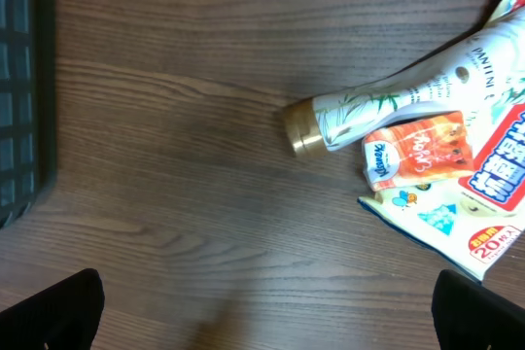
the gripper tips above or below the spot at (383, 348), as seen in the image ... Above.
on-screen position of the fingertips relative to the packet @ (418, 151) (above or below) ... Below.
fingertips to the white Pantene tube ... 167 millimeters right / 45 millimeters up / 153 millimeters forward.
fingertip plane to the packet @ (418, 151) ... 159 millimeters.
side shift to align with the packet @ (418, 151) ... 122 millimeters right.
